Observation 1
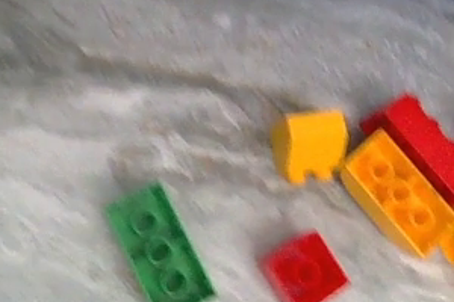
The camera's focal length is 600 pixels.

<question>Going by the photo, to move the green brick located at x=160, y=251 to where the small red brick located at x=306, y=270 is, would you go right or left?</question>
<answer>Right</answer>
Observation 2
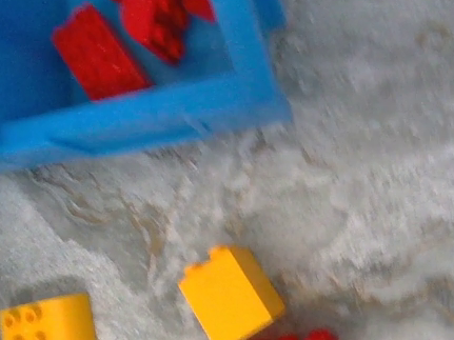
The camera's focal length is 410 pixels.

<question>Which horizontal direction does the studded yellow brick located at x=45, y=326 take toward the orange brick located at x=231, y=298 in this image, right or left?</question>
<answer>Right</answer>
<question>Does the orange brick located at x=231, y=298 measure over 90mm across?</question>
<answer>No</answer>
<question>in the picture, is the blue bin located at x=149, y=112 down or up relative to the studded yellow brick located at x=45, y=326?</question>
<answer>Up</answer>
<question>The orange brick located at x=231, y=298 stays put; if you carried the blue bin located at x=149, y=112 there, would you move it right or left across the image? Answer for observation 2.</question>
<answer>Right</answer>
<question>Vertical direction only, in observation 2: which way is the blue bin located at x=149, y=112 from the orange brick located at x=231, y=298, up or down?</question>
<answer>Up</answer>
